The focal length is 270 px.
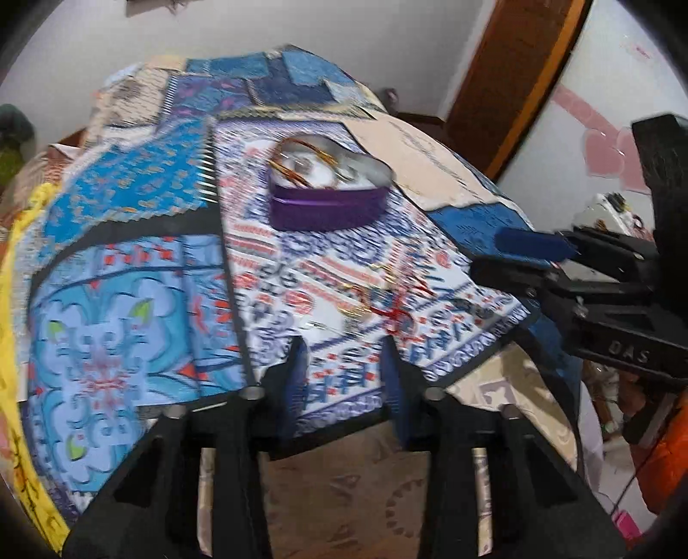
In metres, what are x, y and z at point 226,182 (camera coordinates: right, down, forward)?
(-0.103, -0.083, 0.204)

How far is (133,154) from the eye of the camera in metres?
0.21

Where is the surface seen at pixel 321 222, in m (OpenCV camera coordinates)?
(-0.015, -0.037, 0.174)

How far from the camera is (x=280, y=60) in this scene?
1.862 ft

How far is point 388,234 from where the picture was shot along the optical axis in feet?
0.63

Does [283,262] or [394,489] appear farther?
[283,262]

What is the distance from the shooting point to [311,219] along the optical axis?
0.557 feet

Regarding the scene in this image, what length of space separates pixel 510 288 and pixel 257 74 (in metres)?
0.78

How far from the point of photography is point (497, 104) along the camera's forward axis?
134.4cm

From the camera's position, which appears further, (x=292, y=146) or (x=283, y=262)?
(x=292, y=146)

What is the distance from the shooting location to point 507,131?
1350mm

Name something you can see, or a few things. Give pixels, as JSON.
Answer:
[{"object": "wooden door", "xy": [508, 72]}]

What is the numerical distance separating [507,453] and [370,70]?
6.345 ft

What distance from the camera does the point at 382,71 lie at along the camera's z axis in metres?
1.39

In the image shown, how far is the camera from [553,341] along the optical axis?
12.5cm

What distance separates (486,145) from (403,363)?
80.38 inches

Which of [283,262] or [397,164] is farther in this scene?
[397,164]

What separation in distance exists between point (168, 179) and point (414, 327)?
244mm
